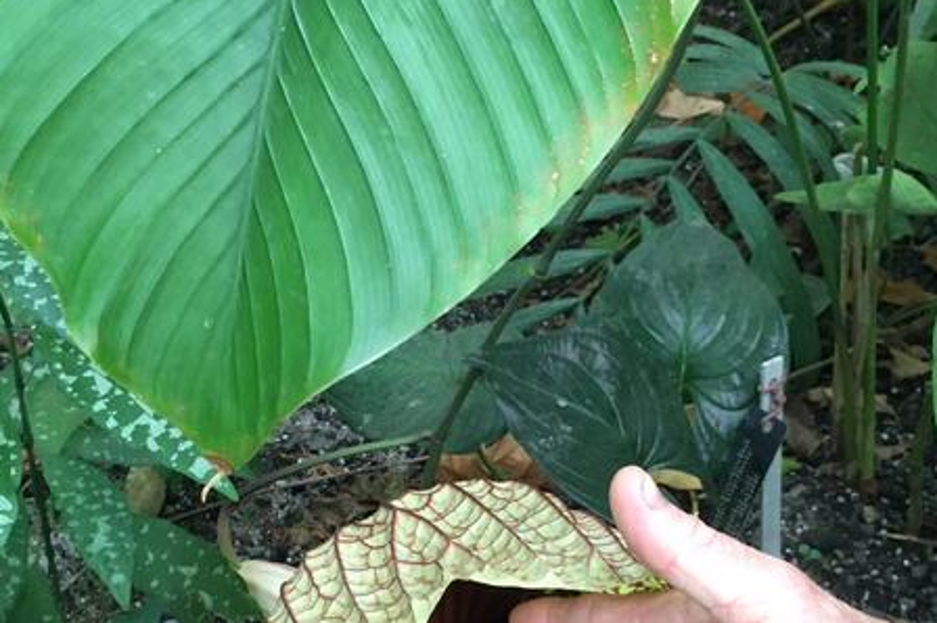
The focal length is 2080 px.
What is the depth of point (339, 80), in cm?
66.8
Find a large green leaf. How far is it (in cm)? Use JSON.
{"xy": [697, 325], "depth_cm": 99.9}
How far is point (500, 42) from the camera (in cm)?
67.0
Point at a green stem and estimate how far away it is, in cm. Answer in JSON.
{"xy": [555, 247], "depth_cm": 98.2}
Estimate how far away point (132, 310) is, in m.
0.67
